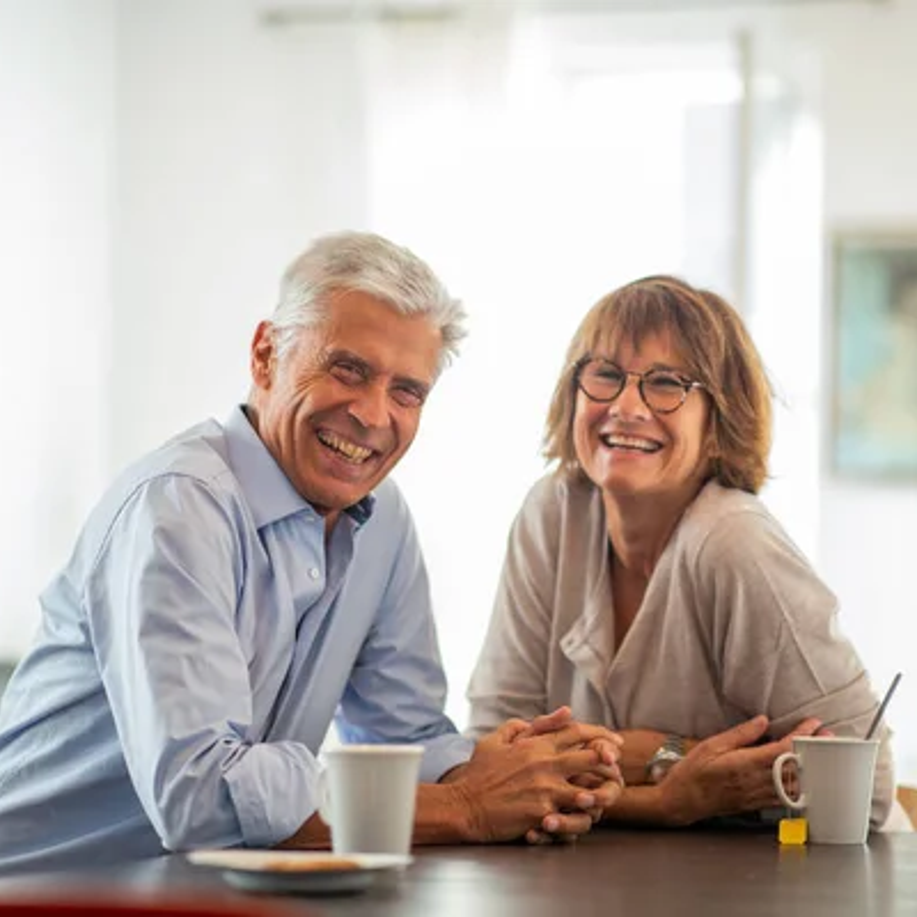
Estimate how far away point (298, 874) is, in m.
1.374
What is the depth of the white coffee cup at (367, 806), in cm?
158.1
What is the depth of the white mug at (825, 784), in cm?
194.9
